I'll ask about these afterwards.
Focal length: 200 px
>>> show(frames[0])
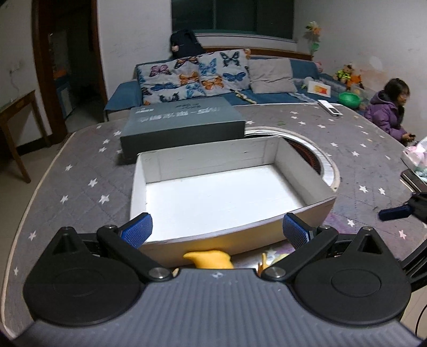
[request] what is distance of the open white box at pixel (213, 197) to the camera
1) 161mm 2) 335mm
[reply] 2)
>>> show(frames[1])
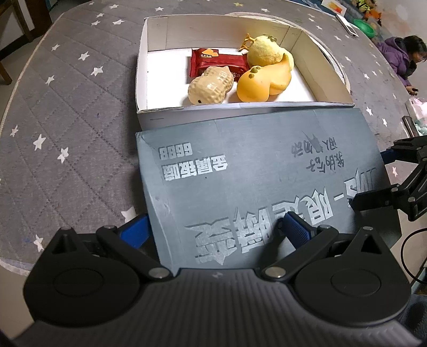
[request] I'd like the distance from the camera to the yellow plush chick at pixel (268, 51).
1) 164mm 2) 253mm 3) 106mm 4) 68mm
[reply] 2)
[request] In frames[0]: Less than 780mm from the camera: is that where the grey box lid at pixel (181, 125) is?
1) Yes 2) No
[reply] 1)
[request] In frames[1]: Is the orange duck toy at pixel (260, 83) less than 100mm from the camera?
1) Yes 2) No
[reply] 2)
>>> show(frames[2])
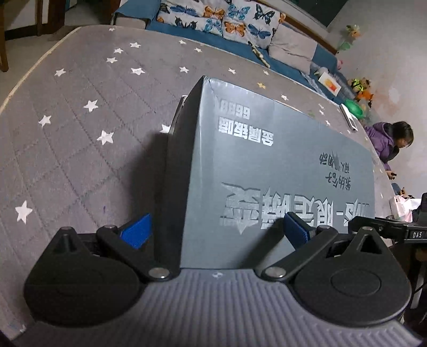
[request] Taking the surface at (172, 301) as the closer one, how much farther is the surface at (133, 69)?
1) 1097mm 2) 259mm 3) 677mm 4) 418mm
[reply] 2)
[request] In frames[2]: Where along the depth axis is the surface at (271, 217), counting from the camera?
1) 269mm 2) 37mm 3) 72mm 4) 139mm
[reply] 4)
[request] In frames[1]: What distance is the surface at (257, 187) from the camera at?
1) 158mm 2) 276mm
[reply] 1)
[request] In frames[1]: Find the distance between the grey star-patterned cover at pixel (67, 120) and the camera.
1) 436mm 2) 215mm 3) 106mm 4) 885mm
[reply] 2)
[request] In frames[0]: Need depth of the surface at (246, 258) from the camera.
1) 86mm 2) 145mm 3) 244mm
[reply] 3)
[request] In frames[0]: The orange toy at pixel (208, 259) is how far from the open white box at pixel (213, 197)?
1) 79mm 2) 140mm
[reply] 2)
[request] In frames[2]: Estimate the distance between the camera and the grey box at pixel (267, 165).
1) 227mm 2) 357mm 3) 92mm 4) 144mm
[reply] 4)
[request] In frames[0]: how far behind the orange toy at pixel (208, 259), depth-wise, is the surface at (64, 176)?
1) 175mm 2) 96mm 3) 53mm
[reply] 1)
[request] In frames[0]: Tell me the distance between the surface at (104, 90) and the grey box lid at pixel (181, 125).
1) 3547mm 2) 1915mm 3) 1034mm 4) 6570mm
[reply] 2)
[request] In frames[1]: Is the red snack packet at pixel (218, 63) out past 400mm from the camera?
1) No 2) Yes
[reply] 1)
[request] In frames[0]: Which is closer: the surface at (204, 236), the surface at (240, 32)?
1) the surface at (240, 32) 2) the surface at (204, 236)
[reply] 2)
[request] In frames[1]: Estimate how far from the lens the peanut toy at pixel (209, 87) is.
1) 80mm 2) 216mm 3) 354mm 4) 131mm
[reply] 2)
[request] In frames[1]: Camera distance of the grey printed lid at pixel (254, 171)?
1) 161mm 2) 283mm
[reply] 1)
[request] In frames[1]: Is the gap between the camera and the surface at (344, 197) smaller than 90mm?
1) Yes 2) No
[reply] 2)
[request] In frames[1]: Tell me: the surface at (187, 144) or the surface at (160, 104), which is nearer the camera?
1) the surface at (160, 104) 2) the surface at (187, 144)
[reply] 2)
